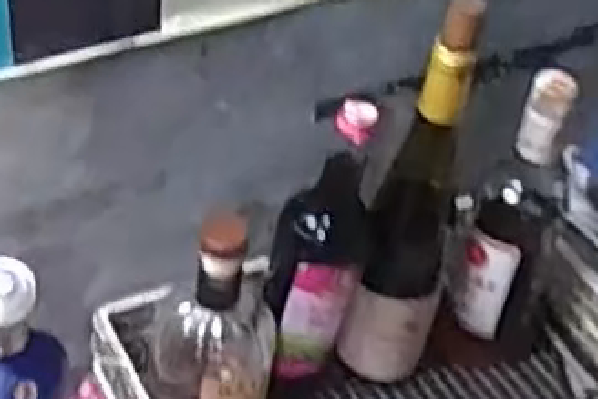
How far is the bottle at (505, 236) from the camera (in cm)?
89.5
